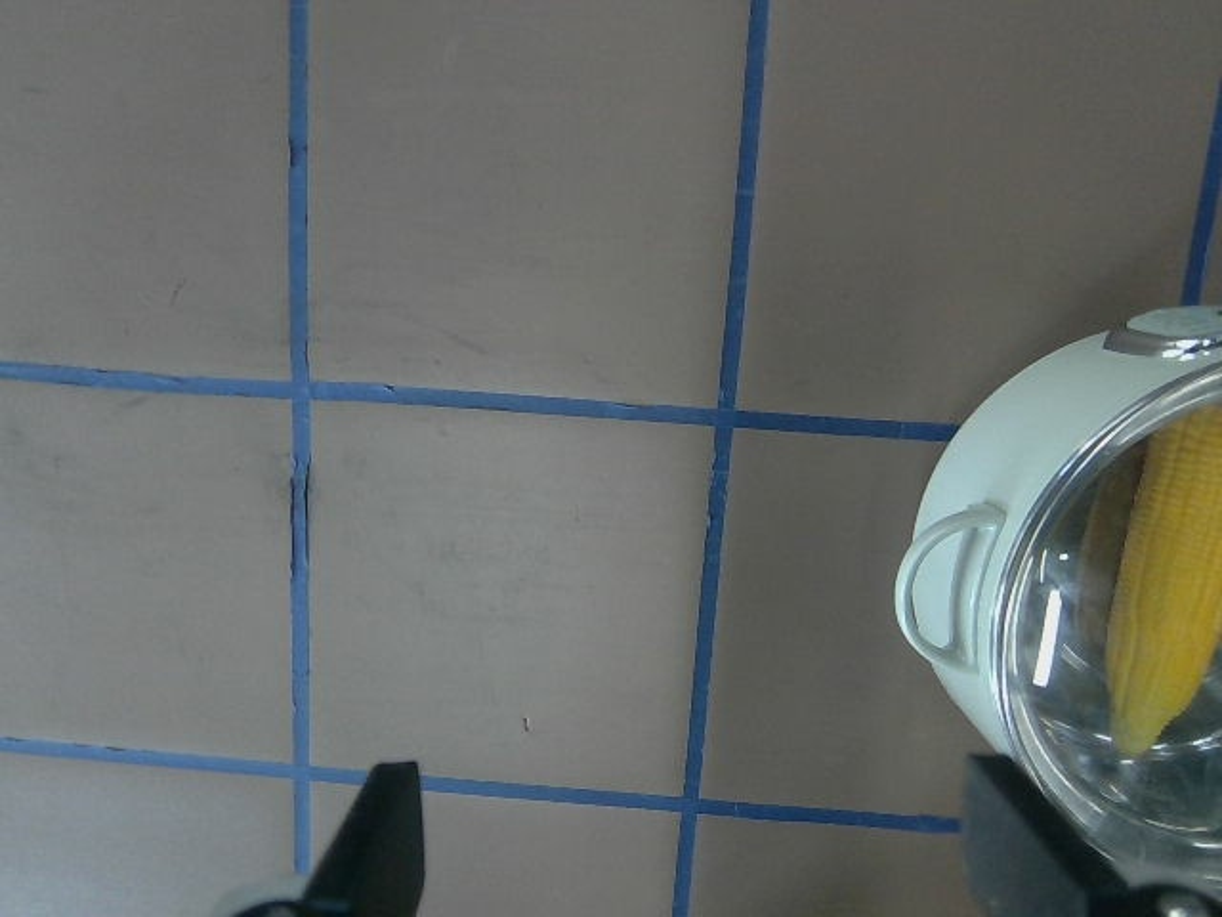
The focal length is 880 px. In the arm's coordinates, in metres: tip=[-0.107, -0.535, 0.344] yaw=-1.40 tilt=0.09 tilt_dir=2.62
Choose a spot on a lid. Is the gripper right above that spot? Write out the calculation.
Lid: pixel (1110, 621)
Spot straight below the gripper: (672, 458)
Error right in the image ≈ 0.219 m
Error up in the image ≈ -0.074 m
Image right, in the arm's axes = (cos(yaw), sin(yaw)) = (cos(-1.40), sin(-1.40)) = (0.170, -0.985)
Image up, in the arm's axes = (-sin(yaw), cos(yaw)) = (0.985, 0.170)
Move = error right · image right + error up · image up = 0.219 · (0.170, -0.985) + (-0.074) · (0.985, 0.170) = (-0.036, -0.228) m
Target = tip + move = (-0.107, -0.535) + (-0.036, -0.228) = (-0.143, -0.763) m
Length of the move = √((-0.036)² + (-0.228)²) = 0.231 m
Lined up (within 0.02 m)? 0.231 ≥ 0.02, so no
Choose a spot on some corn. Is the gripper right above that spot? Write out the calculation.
Corn: pixel (1165, 625)
Spot straight below the gripper: (672, 458)
Error right in the image ≈ 0.236 m
Error up in the image ≈ -0.069 m
Image right, in the arm's axes = (cos(yaw), sin(yaw)) = (cos(-1.40), sin(-1.40)) = (0.170, -0.985)
Image up, in the arm's axes = (-sin(yaw), cos(yaw)) = (0.985, 0.170)
Move = error right · image right + error up · image up = 0.236 · (0.170, -0.985) + (-0.069) · (0.985, 0.170) = (-0.028, -0.244) m
Target = tip + move = (-0.107, -0.535) + (-0.028, -0.244) = (-0.135, -0.779) m
Length of the move = √((-0.028)² + (-0.244)²) = 0.246 m
Lined up (within 0.02 m)? 0.246 ≥ 0.02, so no
